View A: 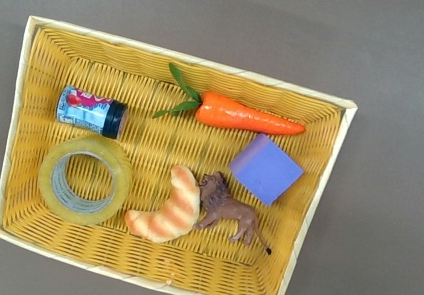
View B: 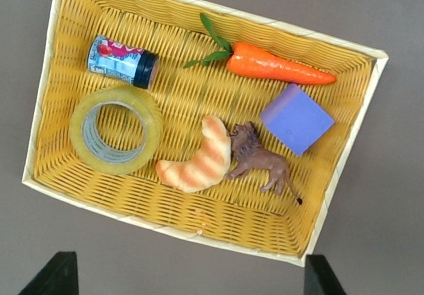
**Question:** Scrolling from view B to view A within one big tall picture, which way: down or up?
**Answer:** Up

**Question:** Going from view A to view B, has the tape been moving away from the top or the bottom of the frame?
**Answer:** The bottom

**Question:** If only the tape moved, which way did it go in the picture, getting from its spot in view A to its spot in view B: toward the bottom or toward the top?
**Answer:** Toward the top

